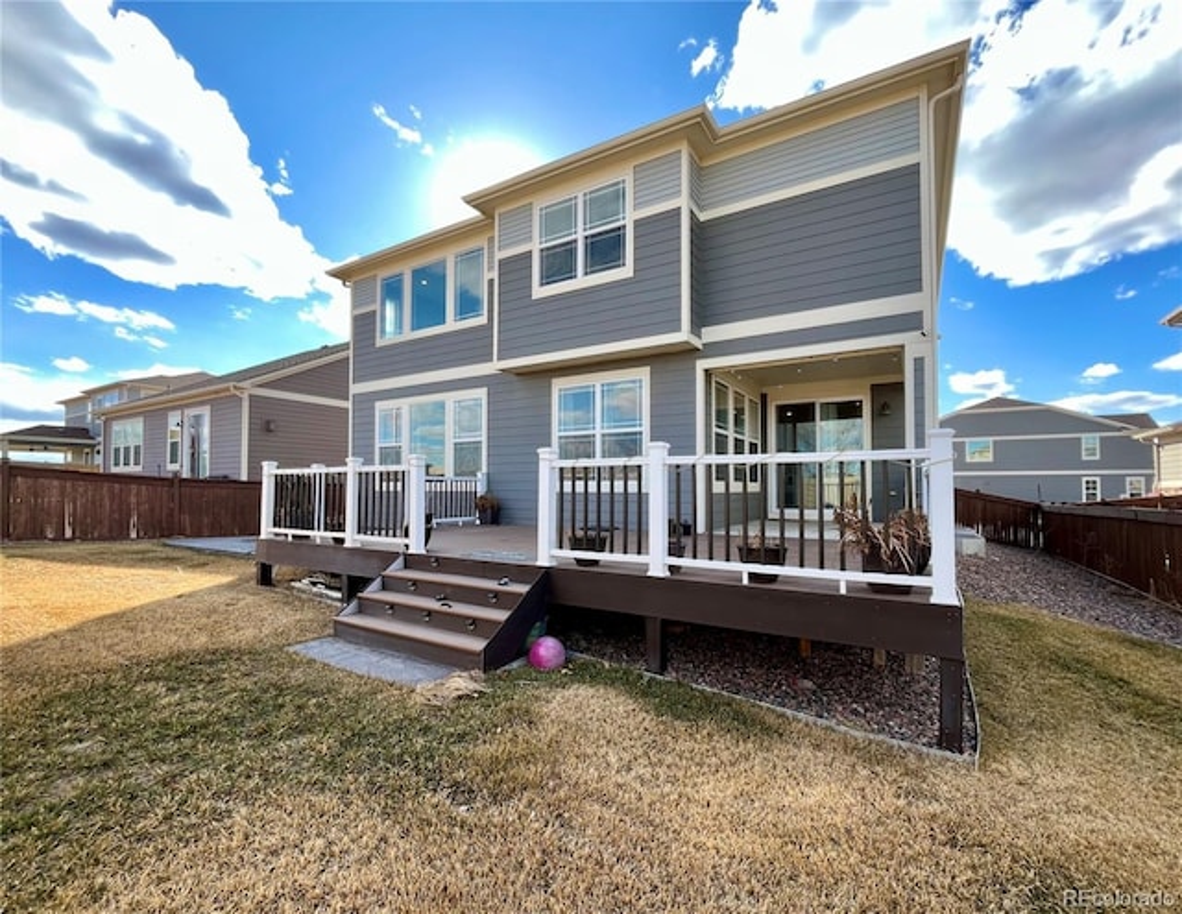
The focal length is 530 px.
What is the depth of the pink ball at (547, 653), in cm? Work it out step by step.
Edge pixels: (528, 653), (566, 653)
Actual size: about 31.0 cm
Size in pixels = 566 - 528 = 38 px
Distance from the camera = focal length * actual size / size in pixels = 530 * 31.0 / 38 = 432.4 cm
